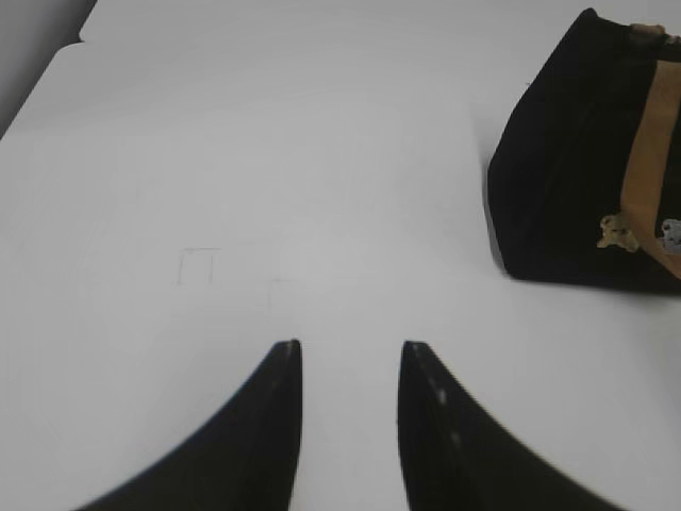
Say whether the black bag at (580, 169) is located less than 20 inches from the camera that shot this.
Yes.
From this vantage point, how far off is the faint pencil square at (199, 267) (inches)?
17.0 inches.
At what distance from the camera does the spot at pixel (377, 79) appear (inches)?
24.8 inches.
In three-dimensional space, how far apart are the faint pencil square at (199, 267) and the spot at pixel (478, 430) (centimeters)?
37.7 centimeters.
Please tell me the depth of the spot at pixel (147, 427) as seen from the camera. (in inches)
13.4 inches.
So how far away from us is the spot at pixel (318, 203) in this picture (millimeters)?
486 millimeters.
